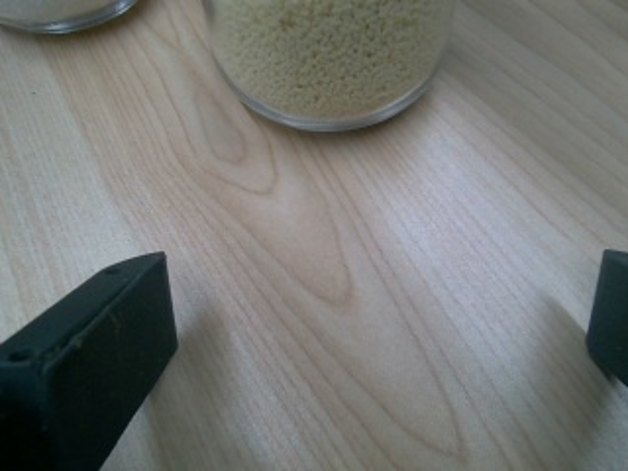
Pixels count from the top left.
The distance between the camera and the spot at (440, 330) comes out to 0.084m.
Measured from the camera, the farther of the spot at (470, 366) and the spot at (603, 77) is the spot at (603, 77).
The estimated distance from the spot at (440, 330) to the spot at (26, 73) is 0.124m.
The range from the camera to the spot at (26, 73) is 0.118m.
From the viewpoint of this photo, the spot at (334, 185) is 0.099m away.
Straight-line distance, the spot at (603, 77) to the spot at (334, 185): 0.082m.
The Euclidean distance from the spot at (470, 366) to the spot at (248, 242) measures 0.052m.
